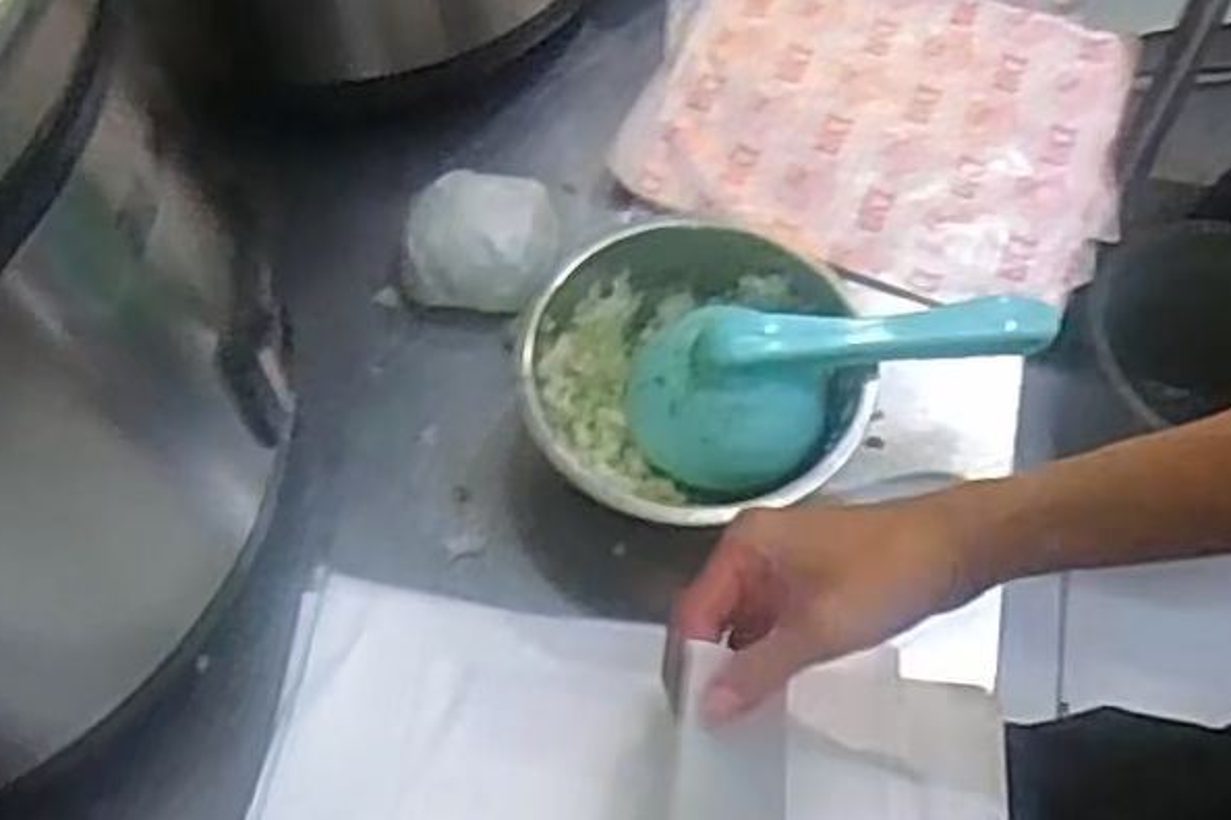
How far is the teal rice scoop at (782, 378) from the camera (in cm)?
61.1
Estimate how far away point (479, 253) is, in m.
0.701
